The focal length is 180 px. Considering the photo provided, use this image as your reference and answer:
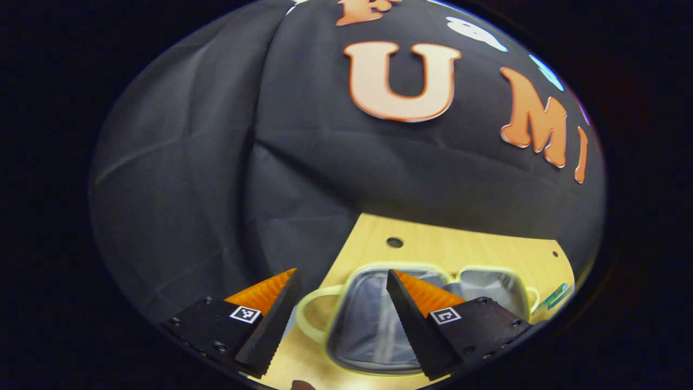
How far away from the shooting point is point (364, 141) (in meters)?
0.486

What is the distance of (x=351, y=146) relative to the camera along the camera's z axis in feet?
1.667

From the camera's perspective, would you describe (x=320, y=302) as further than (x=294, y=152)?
No

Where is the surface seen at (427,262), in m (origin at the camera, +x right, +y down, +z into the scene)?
(0.238, 0.212, 0.434)

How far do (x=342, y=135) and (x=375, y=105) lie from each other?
14.4 cm

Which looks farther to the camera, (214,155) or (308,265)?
(308,265)

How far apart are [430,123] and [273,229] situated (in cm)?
70.6

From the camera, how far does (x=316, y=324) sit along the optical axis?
0.749 feet

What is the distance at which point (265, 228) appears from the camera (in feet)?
2.134

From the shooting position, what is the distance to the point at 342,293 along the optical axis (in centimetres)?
27.8

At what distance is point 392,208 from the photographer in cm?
61.0

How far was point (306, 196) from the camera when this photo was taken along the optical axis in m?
0.657

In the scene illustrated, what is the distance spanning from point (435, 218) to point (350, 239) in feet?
1.066

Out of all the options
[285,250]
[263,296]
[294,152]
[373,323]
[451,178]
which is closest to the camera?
[263,296]

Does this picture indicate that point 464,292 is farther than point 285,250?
No

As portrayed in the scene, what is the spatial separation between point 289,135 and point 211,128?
26.7 centimetres

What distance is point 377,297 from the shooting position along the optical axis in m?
0.291

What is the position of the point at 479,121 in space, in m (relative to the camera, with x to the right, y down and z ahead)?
(0.370, -0.245, 0.324)

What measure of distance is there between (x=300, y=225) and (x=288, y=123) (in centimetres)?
44.8

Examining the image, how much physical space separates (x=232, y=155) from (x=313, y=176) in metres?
0.301

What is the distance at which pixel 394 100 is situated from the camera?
0.379m

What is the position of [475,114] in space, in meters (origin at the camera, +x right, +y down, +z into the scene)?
(0.353, -0.263, 0.318)

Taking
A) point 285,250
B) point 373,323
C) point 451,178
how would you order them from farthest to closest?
1. point 285,250
2. point 451,178
3. point 373,323
